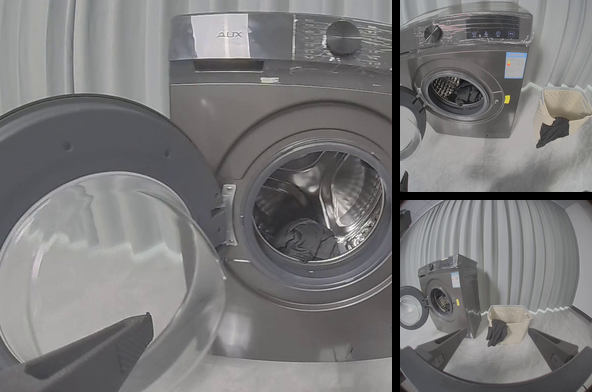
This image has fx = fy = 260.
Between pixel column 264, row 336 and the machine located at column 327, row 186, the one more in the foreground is pixel column 264, row 336.
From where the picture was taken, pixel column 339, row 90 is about thirty-five centimetres away.
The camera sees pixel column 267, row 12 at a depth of thirty-five centimetres.
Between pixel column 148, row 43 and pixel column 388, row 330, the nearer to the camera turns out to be pixel column 388, row 330.
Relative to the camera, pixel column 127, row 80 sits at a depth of one hundred two centimetres.
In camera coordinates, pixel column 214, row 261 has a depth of thirty-five centimetres.
